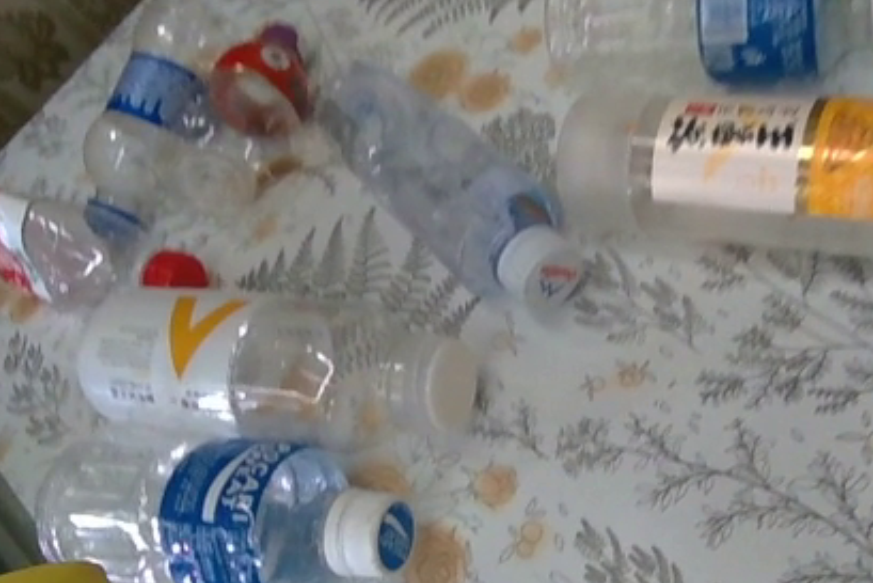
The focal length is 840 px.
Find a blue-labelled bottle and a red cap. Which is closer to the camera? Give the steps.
Blue-labelled bottle: pixel (240, 522), depth ~ 29.6 cm
Red cap: pixel (171, 270), depth ~ 44.1 cm
Depths: 29.6 < 44.1
Closer to the camera: blue-labelled bottle
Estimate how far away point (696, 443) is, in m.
0.31
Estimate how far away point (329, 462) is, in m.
0.33
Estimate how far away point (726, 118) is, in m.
0.31
